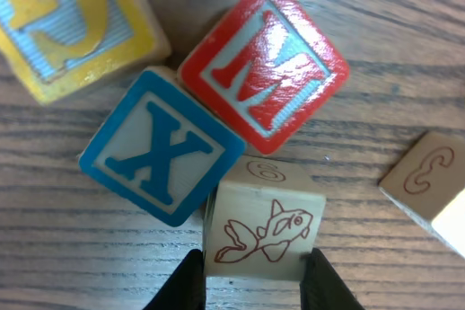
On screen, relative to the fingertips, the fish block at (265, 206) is higher.
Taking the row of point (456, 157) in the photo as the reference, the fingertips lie below it.
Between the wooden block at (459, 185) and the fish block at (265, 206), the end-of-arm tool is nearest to the fish block.
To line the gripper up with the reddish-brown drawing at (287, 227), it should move 1.2 cm to the right and 2.0 cm up.
